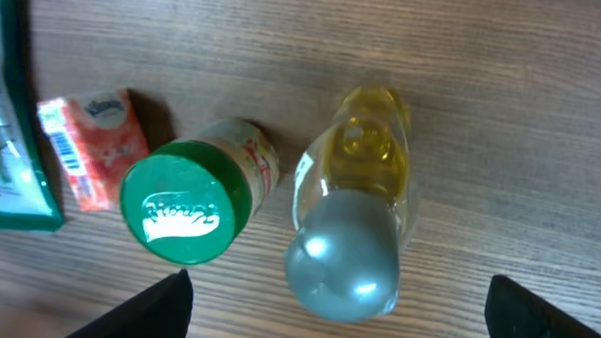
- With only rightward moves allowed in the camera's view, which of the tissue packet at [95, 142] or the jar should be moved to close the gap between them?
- the tissue packet
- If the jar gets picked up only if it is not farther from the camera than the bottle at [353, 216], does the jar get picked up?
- no
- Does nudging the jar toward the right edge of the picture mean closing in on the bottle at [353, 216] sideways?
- yes
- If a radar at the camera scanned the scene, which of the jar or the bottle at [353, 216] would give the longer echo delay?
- the jar
